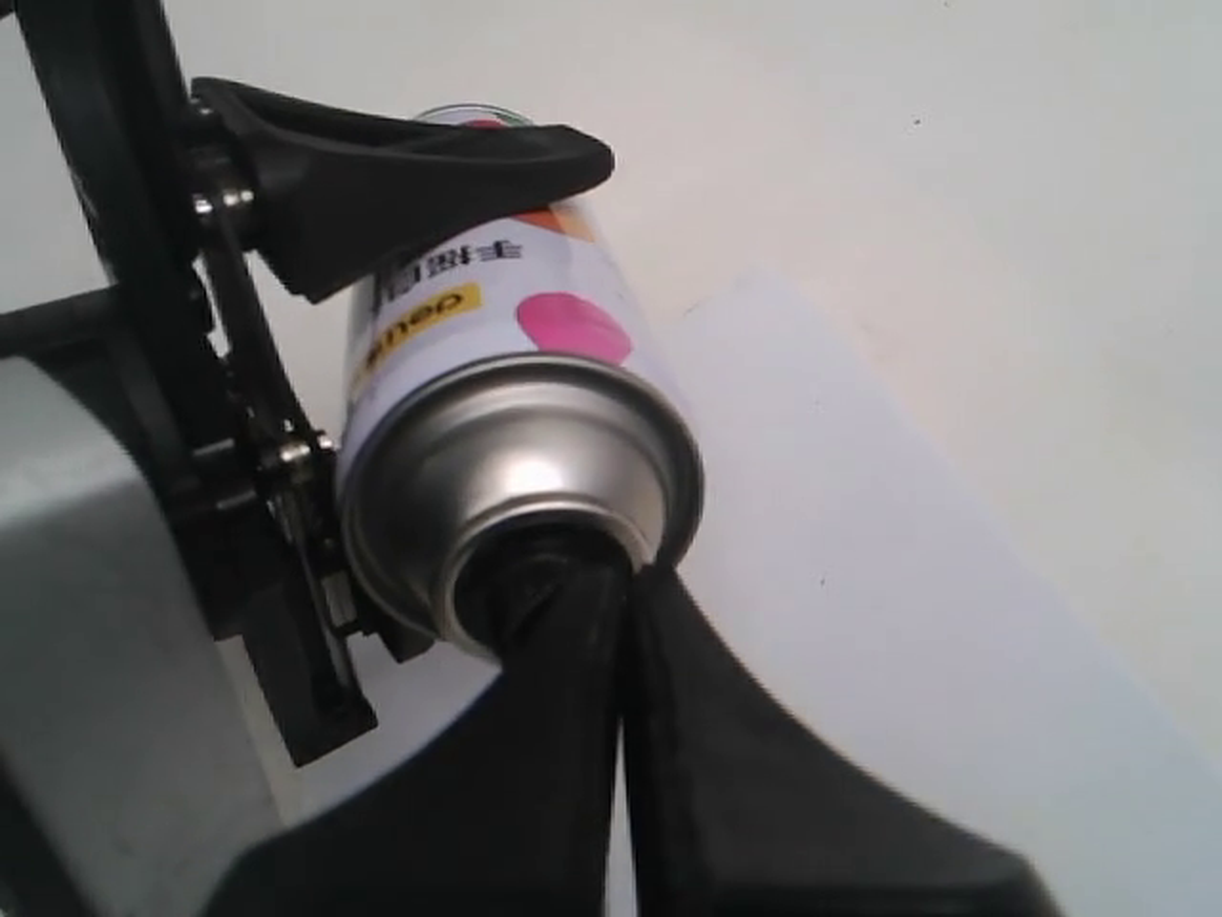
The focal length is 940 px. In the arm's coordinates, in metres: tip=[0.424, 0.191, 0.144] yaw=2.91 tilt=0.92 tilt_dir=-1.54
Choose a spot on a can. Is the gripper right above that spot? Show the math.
Can: at (520, 444)
Going straight down, the gripper lands at: (797, 834)
Offset right in the picture ≈ -0.014 m
Offset up in the picture ≈ 0.035 m
Picture right, in the arm's axes = (cos(yaw), sin(yaw)) = (cos(2.91), sin(2.91)) = (-0.973, 0.230)
Picture up, in the arm's axes = (-sin(yaw), cos(yaw)) = (-0.230, -0.973)
Move = offset right × picture right + offset up × picture up = -0.014 × (-0.973, 0.230) + 0.035 × (-0.230, -0.973) = (0.006, -0.037) m
New position = tip + move = (0.424, 0.191) + (0.006, -0.037) = (0.430, 0.154) m
Length of the move = √(0.006² + (-0.037)²) = 0.037 m
Lined up (within 0.02 m)? 0.037 ≥ 0.02, so no
